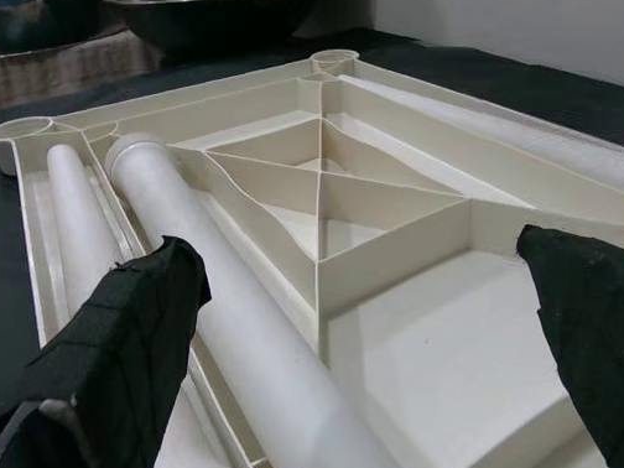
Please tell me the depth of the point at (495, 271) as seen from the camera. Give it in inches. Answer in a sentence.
The point at (495, 271) sits 10.6 inches from the camera.
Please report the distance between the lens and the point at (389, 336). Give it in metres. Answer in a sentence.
The estimated depth of the point at (389, 336) from the camera is 0.236 metres.
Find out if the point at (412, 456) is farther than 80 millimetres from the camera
yes
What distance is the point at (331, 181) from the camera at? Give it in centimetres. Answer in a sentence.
The estimated depth of the point at (331, 181) from the camera is 31.4 centimetres.
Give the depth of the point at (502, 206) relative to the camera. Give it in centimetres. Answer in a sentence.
The depth of the point at (502, 206) is 27.5 centimetres.
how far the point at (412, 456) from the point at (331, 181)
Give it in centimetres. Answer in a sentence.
Measured in 3D, the distance from the point at (412, 456) to the point at (331, 181) is 17.5 centimetres.
